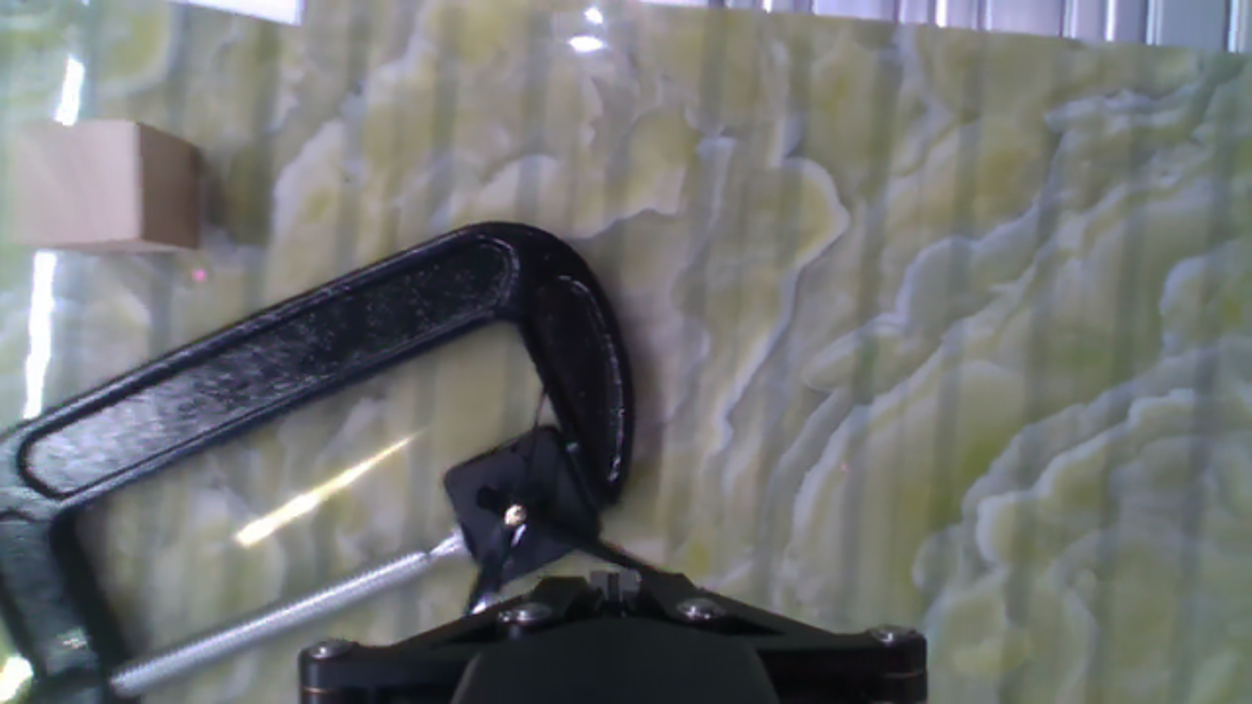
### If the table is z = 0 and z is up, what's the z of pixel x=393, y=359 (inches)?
0.6 inches

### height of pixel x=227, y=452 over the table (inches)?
0.0 inches

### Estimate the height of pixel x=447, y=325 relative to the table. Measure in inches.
0.6 inches

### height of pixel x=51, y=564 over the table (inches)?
0.8 inches

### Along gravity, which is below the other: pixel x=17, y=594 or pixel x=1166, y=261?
pixel x=1166, y=261

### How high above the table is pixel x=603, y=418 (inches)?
0.7 inches

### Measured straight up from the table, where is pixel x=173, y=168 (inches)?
0.8 inches

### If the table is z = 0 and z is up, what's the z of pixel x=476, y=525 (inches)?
1.0 inches

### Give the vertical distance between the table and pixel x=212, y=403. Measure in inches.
0.6 inches

